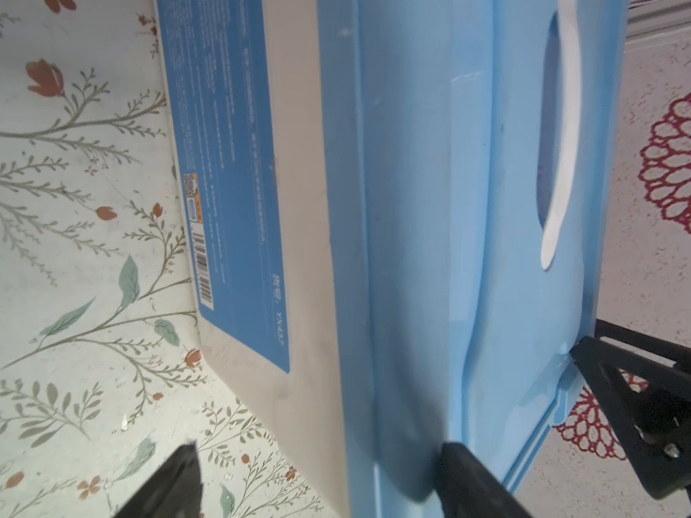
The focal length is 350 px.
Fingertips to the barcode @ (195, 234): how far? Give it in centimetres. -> 14.4 centimetres
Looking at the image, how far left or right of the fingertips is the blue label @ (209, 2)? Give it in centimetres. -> left 4.3 centimetres
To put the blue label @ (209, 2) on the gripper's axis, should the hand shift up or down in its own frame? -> up
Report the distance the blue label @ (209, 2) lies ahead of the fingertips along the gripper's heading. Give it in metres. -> 0.108 metres
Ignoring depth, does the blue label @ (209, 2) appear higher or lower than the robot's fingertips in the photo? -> higher
